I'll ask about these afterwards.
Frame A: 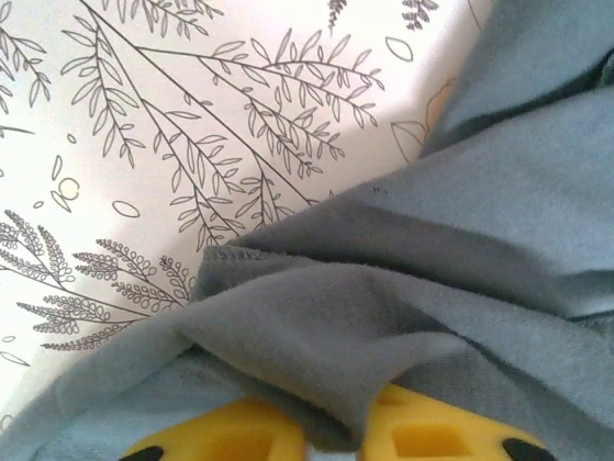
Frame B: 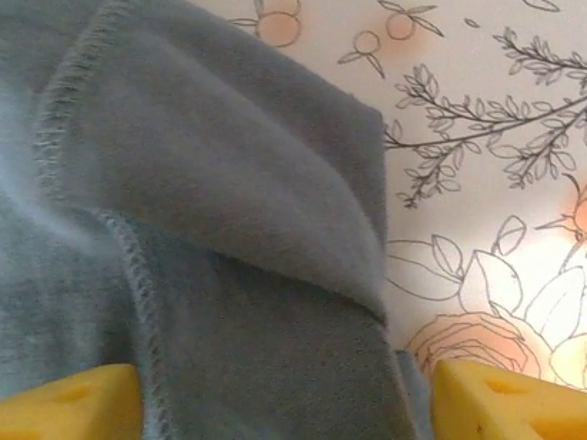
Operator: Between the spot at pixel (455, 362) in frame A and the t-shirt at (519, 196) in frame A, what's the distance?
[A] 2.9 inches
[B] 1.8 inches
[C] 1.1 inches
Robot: B
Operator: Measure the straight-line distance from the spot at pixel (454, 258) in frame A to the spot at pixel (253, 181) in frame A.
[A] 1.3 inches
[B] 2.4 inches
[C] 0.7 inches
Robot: B
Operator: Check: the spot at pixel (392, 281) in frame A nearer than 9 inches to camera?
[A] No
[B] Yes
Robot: B
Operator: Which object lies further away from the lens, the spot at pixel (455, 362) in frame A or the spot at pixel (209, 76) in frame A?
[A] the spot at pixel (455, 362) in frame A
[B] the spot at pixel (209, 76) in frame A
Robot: B
